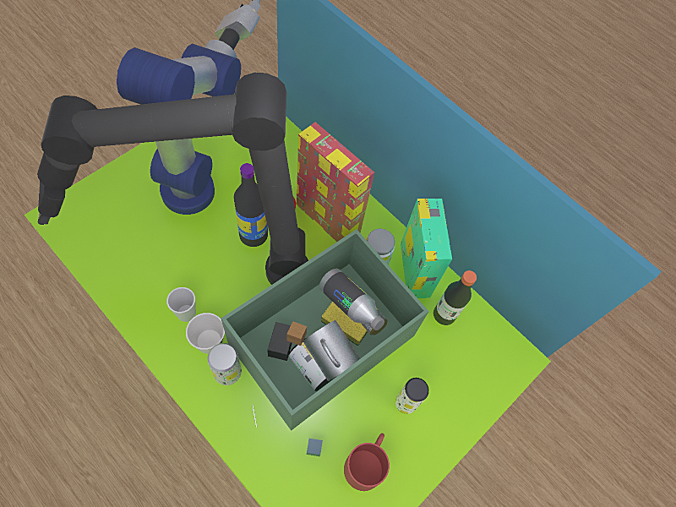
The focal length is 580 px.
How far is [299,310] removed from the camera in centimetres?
146.5

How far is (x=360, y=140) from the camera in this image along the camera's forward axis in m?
1.780

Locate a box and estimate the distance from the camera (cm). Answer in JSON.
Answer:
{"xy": [426, 248], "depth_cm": 131.5}

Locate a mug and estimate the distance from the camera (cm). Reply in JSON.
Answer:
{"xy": [367, 466], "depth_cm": 130.9}

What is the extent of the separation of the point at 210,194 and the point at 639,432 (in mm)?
1892

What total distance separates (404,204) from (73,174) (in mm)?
990

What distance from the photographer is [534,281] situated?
5.081 feet

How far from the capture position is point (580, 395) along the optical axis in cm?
233.8

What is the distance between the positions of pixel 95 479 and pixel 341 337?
131.6 centimetres

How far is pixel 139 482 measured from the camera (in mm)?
2066

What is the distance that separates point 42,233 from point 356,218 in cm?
81.1

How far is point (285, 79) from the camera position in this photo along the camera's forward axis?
1.900 m

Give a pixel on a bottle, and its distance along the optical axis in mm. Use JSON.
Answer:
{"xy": [351, 298], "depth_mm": 1316}

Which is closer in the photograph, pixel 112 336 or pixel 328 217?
pixel 328 217

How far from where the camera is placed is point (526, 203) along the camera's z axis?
1385 mm

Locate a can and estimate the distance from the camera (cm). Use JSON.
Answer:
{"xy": [225, 363], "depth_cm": 126.9}

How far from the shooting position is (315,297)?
4.872ft

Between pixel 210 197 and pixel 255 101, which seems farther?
pixel 210 197

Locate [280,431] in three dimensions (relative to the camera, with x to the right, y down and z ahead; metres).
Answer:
(-0.132, 0.406, 1.332)

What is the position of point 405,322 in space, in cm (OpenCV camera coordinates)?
(16.6, 17.0, 143.9)

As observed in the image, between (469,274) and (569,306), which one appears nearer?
(469,274)
